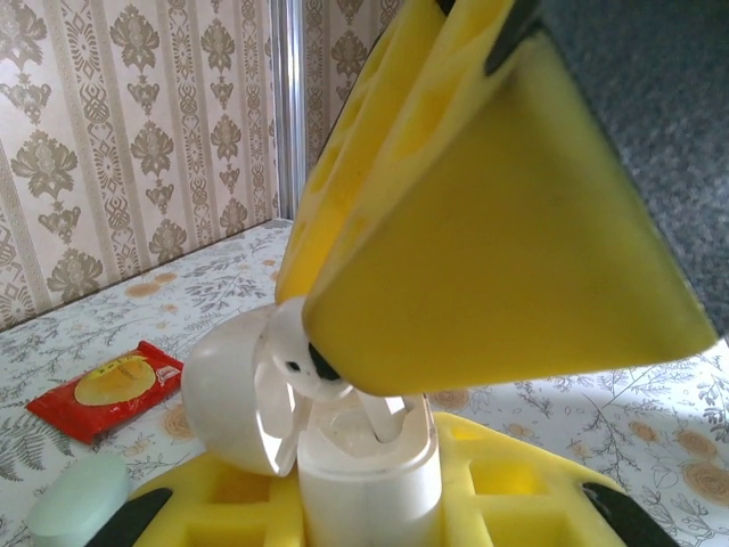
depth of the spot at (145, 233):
24.4 inches.
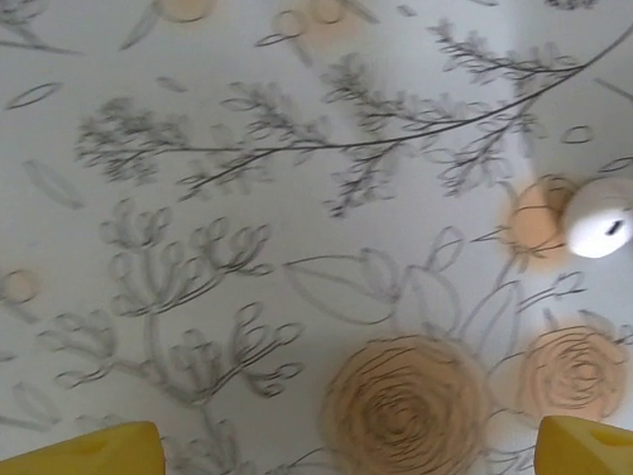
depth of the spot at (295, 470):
4.4 inches.
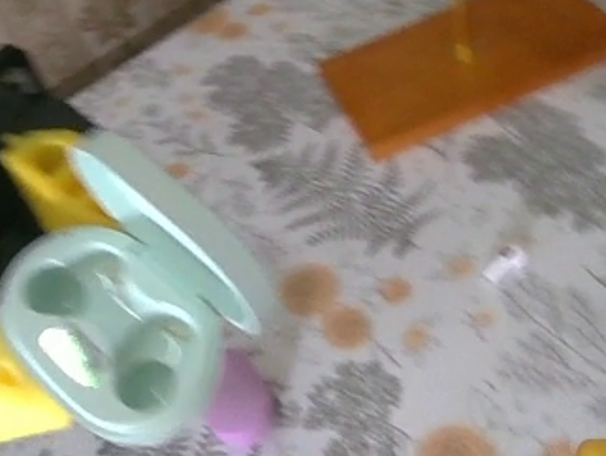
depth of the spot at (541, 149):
20.4 inches.
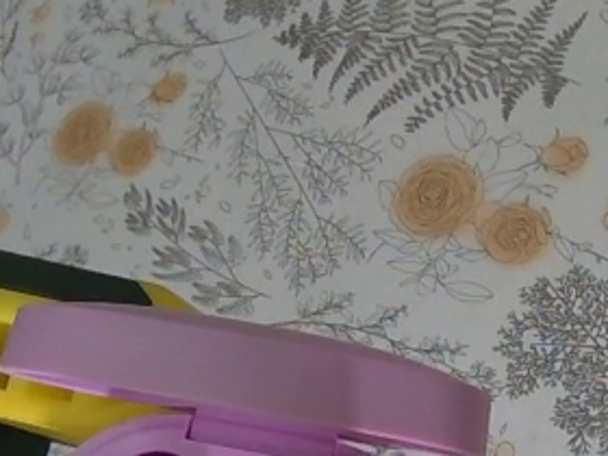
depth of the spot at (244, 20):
18.6 inches.
